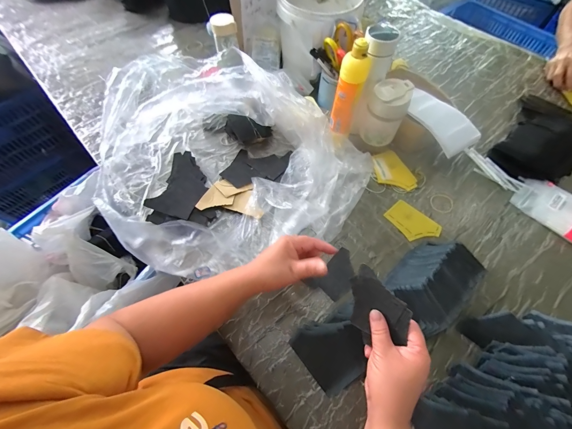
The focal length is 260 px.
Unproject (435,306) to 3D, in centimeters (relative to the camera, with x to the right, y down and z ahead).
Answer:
(24.4, 15.1, 42.1)

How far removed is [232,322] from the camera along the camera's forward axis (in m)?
0.440

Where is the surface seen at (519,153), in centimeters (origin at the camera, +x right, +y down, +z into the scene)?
(54.4, -14.3, 60.1)

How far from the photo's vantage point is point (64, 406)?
0.193 meters

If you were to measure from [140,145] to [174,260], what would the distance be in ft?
0.988

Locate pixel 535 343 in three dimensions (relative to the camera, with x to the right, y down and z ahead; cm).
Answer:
(37.7, 19.5, 38.8)

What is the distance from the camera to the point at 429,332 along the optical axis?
1.360 feet

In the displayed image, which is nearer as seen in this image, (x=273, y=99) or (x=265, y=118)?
(x=273, y=99)

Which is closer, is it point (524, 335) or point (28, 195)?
point (524, 335)

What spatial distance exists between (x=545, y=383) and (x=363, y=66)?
0.570 meters

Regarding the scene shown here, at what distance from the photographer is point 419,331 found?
322 millimetres

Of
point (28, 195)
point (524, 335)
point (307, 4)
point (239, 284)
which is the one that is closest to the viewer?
point (239, 284)

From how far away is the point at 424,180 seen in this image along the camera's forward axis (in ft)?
1.956

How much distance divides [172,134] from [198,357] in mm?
490

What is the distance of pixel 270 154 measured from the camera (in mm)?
623

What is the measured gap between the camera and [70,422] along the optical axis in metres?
0.188

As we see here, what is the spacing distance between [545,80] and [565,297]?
652 mm

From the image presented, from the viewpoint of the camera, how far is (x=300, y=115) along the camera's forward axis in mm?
448

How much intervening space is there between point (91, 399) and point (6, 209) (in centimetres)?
141.2

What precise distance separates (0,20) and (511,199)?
5.104ft

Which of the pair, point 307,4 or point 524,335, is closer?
point 524,335

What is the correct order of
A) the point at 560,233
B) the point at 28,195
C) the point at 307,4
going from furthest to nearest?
the point at 28,195 → the point at 307,4 → the point at 560,233

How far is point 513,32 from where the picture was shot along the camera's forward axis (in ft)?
4.093
